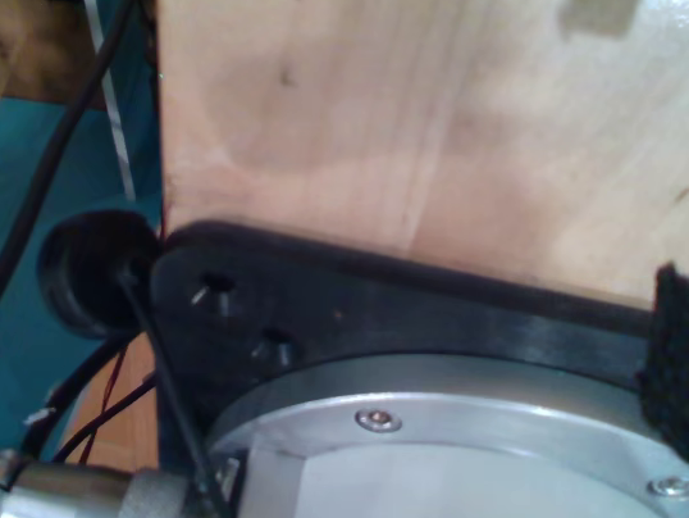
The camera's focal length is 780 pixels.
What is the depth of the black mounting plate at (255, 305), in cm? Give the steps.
True size ≈ 7.5 cm
Edges: (161, 329), (554, 292)
Apparent size = sqrt((554 - 161)^2 + (329 - 292)^2) = 395 px
Depth = focal length * true size / apparent size = 780 * 7.5 / 395 = 14.8 cm
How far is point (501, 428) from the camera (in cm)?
14.0
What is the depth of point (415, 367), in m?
0.14
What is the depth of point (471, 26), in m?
0.10
